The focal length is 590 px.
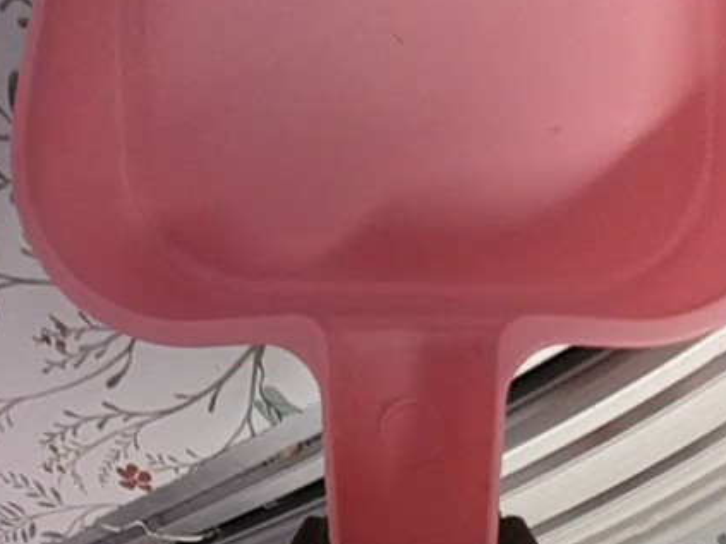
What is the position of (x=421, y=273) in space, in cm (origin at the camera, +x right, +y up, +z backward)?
(1.1, 0.0, -10.9)

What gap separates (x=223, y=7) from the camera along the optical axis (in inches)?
4.29

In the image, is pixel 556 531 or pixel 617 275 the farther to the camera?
pixel 556 531

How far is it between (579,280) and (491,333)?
3.8 centimetres

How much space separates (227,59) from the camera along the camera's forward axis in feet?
0.362

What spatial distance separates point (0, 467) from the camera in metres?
0.202

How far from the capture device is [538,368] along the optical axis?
16.9 centimetres

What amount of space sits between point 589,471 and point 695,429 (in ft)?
0.128

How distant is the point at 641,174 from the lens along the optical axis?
10.5 cm

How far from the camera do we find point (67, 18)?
0.304ft

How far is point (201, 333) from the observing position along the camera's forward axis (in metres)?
0.081

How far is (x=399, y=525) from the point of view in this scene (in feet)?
0.250

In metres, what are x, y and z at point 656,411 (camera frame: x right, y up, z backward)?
(0.092, -0.045, -0.166)

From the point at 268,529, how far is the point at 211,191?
142 millimetres

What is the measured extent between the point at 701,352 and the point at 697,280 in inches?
3.47

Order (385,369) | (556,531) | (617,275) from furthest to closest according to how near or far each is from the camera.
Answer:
(556,531) → (617,275) → (385,369)

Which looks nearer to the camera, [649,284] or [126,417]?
[649,284]

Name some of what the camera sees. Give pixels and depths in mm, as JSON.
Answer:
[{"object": "pink dustpan", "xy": [417, 98], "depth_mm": 108}]
